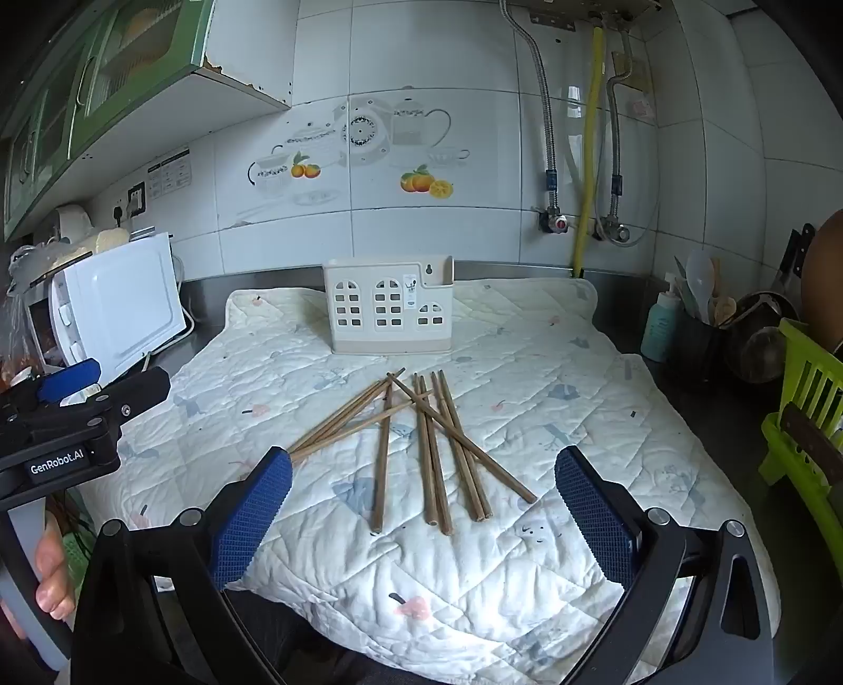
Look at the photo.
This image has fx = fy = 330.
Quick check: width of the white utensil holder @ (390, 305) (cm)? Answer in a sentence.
The estimated width of the white utensil holder @ (390, 305) is 18.7 cm.

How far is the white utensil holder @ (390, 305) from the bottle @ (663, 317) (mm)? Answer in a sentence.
The white utensil holder @ (390, 305) and the bottle @ (663, 317) are 466 mm apart.

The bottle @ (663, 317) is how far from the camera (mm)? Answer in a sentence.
From where the picture was taken, the bottle @ (663, 317) is about 446 mm away.

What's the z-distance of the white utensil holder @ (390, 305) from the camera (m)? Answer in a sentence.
In this image, the depth of the white utensil holder @ (390, 305) is roughly 0.470 m.

